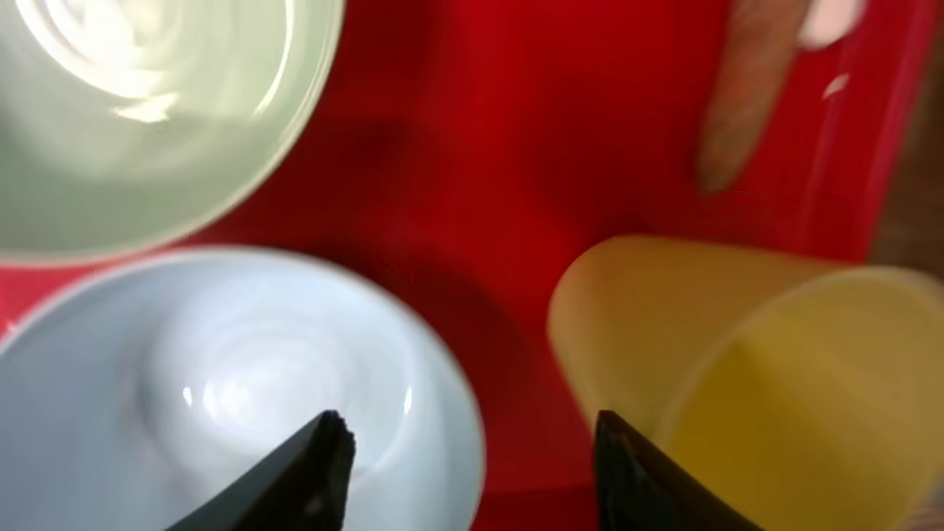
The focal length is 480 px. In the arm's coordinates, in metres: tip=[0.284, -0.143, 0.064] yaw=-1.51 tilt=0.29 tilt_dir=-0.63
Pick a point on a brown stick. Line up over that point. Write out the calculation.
Brown stick: pixel (764, 22)
Spot straight below the gripper: (430, 313)
Offset right in the picture ~ 0.099 m
Offset up in the picture ~ 0.094 m
Picture right, in the arm's axes = (cos(yaw), sin(yaw)) = (cos(-1.51), sin(-1.51)) = (0.061, -0.998)
Picture up, in the arm's axes = (-sin(yaw), cos(yaw)) = (0.998, 0.061)
Move = offset right * picture right + offset up * picture up = 0.099 * (0.061, -0.998) + 0.094 * (0.998, 0.061) = (0.100, -0.093) m
Target = tip + move = (0.284, -0.143) + (0.100, -0.093) = (0.384, -0.236) m
Length of the move = sqrt(0.100**2 + (-0.093)**2) = 0.137 m
Lined up already (within 0.02 m)? 0.137 >= 0.02, so no
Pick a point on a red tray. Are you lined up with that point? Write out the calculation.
Red tray: pixel (496, 148)
Spot straight below the gripper: (430, 313)
Offset right in the picture ~ 0.021 m
Offset up in the picture ~ 0.057 m
Picture right, in the arm's axes = (cos(yaw), sin(yaw)) = (cos(-1.51), sin(-1.51)) = (0.061, -0.998)
Picture up, in the arm's axes = (-sin(yaw), cos(yaw)) = (0.998, 0.061)
Move = offset right * picture right + offset up * picture up = 0.021 * (0.061, -0.998) + 0.057 * (0.998, 0.061) = (0.058, -0.017) m
Target = tip + move = (0.284, -0.143) + (0.058, -0.017) = (0.342, -0.160) m
Length of the move = sqrt(0.058**2 + (-0.017)**2) = 0.060 m
Lined up (within 0.02 m)? 0.060 >= 0.02, so no
